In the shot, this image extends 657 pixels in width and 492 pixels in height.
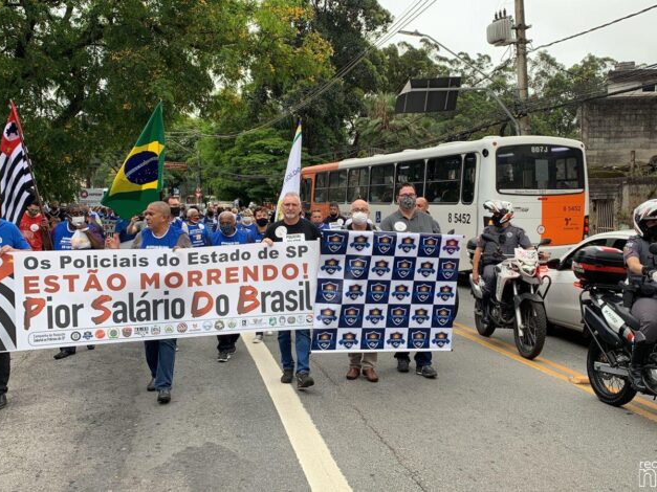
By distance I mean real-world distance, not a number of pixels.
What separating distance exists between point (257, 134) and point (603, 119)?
20.4 metres

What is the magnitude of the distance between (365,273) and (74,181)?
11807 mm

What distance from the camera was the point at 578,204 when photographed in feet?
48.4

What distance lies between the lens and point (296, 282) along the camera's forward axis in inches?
246

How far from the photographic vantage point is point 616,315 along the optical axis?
5400 millimetres

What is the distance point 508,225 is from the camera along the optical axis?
8244 millimetres

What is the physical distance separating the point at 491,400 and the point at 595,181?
1983 cm

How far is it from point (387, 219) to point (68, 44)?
10079 millimetres

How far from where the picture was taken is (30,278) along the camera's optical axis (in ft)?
18.8

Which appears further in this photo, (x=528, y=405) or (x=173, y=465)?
(x=528, y=405)

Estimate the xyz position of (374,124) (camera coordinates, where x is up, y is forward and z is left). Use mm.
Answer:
(7379, 39440, -2788)

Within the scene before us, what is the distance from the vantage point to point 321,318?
6.18 m

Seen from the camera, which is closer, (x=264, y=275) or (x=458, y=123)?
(x=264, y=275)

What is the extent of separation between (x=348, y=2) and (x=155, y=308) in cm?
3839

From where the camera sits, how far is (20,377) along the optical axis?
6845 millimetres

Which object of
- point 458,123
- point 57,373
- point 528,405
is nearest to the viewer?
point 528,405

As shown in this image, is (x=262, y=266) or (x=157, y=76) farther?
(x=157, y=76)

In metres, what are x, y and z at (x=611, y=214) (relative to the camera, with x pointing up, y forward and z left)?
(1.10, 22.38, -9.70)

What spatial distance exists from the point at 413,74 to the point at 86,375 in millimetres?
46807

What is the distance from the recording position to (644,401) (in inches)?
228

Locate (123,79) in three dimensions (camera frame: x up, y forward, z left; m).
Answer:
(3.48, 13.59, 4.28)

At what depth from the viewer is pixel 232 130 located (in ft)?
143

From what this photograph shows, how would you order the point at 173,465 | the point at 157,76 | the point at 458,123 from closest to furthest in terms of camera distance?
the point at 173,465 < the point at 157,76 < the point at 458,123
